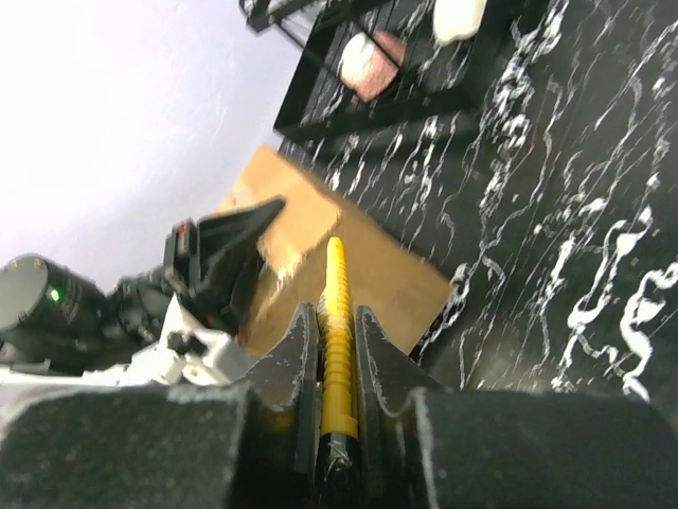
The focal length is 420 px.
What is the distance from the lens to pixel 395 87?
66.1 centimetres

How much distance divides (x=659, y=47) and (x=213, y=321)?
1.615 ft

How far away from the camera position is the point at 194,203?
853mm

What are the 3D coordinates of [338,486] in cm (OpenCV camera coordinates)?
(-0.1, 4.7, 8.5)

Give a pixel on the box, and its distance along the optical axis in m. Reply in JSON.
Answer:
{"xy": [371, 266], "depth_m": 0.357}

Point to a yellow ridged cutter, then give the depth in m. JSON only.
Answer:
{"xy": [337, 319], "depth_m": 0.131}

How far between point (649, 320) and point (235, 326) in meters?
0.331

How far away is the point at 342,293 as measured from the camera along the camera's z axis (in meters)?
0.148

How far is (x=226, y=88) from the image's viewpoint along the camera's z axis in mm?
854

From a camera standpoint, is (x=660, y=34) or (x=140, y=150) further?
(x=140, y=150)

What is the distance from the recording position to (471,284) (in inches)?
17.67

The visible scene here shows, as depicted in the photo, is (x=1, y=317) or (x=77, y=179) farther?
(x=77, y=179)

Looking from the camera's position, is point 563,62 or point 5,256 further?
point 5,256

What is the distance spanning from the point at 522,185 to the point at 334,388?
41.5 cm

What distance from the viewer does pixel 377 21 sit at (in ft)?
2.593

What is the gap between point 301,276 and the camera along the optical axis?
33.6 centimetres

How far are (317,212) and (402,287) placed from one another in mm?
108

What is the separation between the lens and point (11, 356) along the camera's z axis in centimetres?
29.7

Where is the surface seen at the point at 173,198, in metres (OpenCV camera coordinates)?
(-0.339, -0.120, 0.825)
